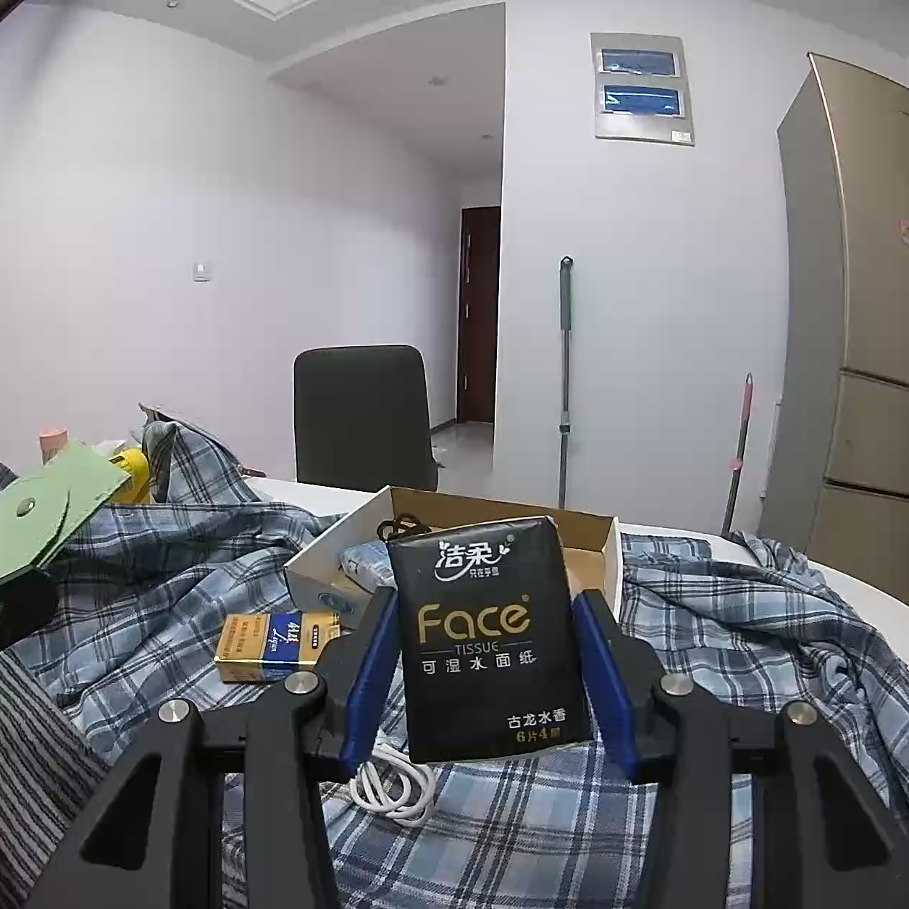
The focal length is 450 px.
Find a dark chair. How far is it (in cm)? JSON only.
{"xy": [362, 421], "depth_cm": 114.5}
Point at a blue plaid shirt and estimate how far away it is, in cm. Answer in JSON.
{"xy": [739, 652], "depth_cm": 28.4}
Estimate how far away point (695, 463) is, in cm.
133.8
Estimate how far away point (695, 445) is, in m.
1.321
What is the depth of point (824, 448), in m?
0.804
